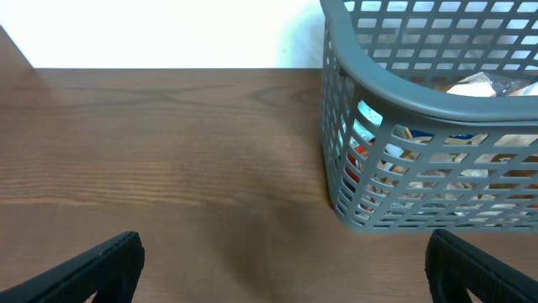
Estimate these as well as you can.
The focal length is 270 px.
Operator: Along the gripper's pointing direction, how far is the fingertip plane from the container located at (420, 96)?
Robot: 7.6 cm.
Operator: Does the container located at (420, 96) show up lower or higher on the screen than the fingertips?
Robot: Higher.
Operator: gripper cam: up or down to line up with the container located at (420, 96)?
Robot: Up.
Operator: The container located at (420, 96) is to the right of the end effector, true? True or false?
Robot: True.
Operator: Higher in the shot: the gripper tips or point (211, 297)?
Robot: The gripper tips.
